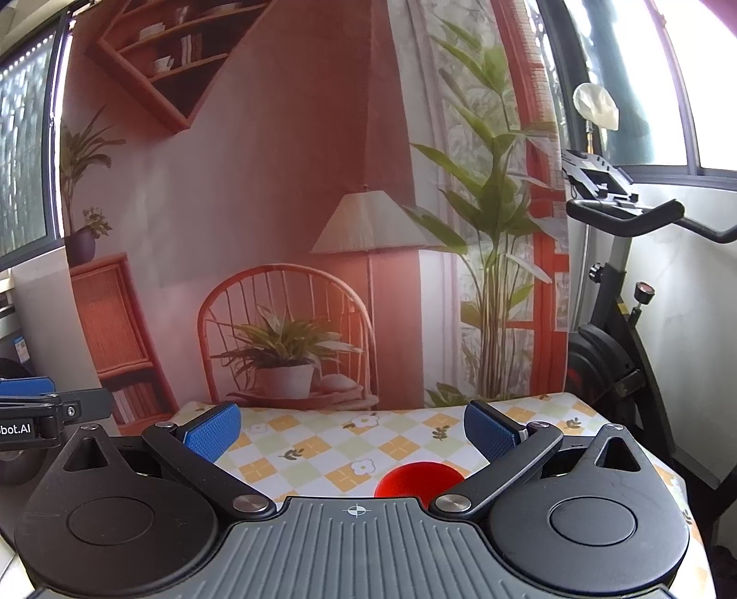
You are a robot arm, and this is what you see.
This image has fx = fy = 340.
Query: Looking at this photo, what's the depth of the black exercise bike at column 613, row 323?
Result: 27.7 inches.
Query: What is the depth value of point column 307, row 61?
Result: 22.9 inches.
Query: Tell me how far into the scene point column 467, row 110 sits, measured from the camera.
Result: 24.9 inches.
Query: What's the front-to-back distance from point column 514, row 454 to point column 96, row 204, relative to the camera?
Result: 21.8 inches.
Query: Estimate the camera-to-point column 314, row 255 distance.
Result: 28.1 inches.
